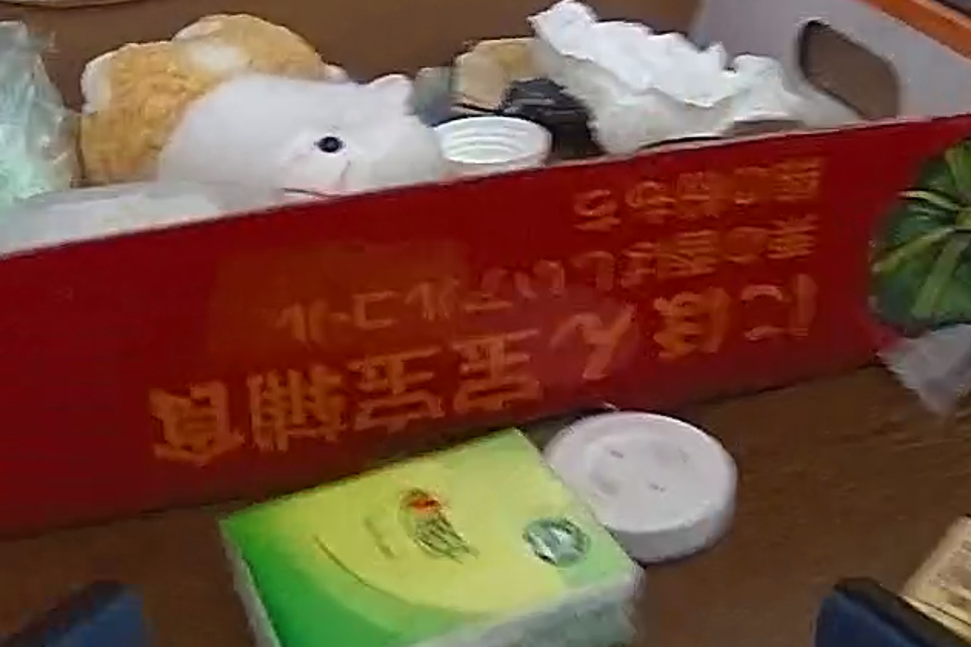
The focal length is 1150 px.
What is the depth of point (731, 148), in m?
0.236
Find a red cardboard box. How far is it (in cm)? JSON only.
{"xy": [336, 358], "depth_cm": 23.5}
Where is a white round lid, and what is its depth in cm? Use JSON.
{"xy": [643, 489], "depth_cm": 23.5}
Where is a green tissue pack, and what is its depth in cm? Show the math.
Position in the image: (436, 581)
Edge pixels: (253, 640), (610, 532)
Apparent size = sqrt((610 - 253)^2 + (640 - 532)^2) = 373 px
True size ≈ 6.7 cm
Depth = focal length * true size / apparent size = 1150 * 6.7 / 373 = 20.7 cm
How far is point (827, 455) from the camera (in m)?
0.255
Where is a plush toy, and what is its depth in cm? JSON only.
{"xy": [274, 127], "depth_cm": 31.6}
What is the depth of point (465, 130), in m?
0.388
